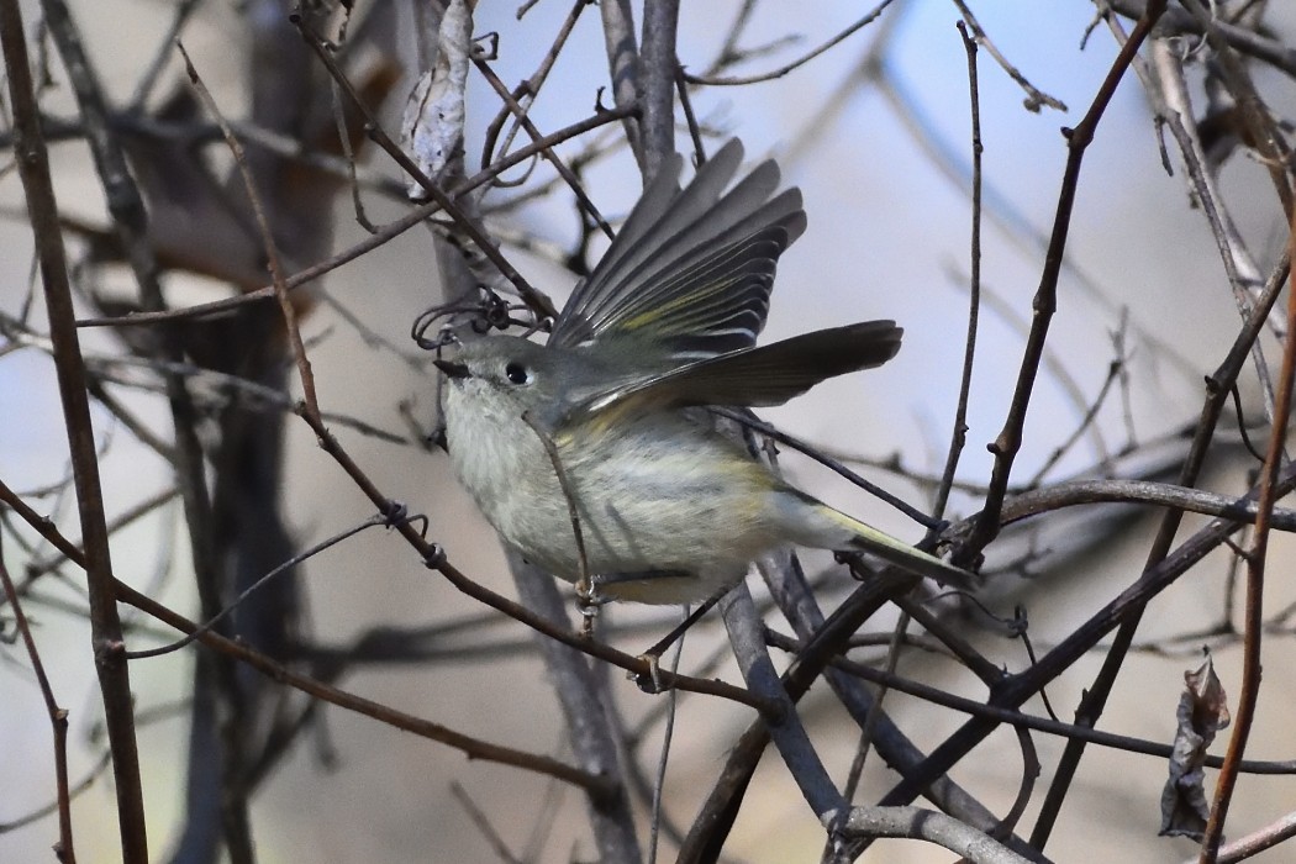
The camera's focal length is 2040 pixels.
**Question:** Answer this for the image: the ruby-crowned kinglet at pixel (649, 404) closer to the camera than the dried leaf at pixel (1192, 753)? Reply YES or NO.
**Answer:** NO

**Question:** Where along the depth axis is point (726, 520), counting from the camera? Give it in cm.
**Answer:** Approximately 38 centimetres.

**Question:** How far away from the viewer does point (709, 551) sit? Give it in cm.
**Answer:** About 38 centimetres from the camera.

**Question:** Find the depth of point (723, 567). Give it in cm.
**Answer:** It's 39 centimetres away.

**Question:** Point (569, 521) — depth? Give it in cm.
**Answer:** Roughly 37 centimetres.

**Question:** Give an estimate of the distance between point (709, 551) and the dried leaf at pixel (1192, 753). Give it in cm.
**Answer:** The distance is about 10 centimetres.

